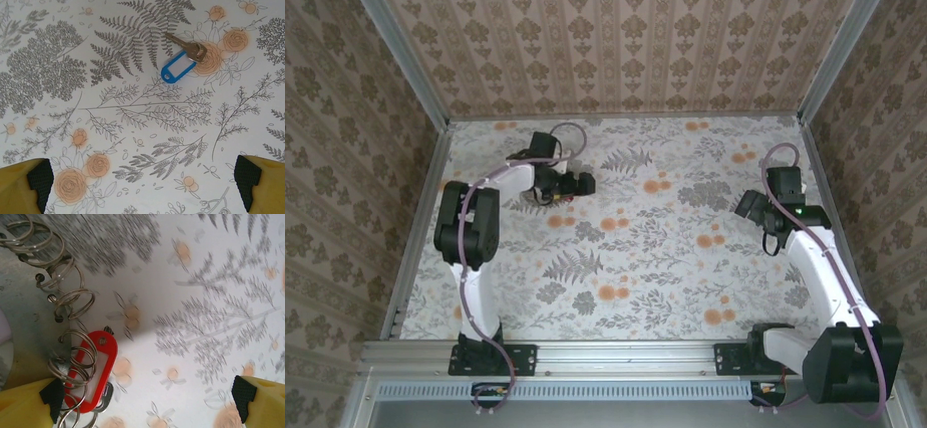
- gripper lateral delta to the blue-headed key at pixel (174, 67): 3.9 cm right
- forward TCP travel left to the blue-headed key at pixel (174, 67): 14.9 cm
